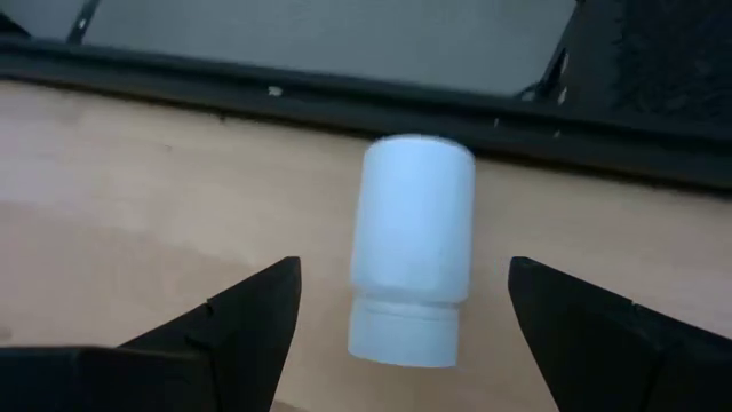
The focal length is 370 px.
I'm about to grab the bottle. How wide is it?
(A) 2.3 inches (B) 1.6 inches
(B) 1.6 inches
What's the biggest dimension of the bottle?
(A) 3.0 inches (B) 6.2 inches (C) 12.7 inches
(A) 3.0 inches
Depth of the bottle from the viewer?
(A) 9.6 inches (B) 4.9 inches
(B) 4.9 inches
